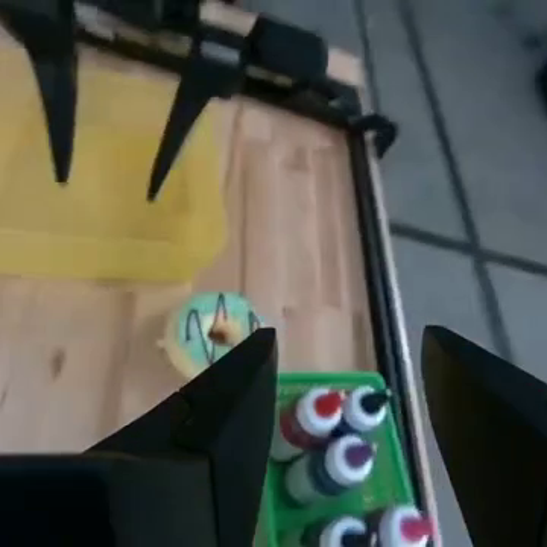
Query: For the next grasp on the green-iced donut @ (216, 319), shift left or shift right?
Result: left
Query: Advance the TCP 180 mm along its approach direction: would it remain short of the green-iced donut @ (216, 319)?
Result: yes
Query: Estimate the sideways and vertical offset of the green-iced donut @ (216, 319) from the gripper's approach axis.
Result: 90 mm left / 125 mm down
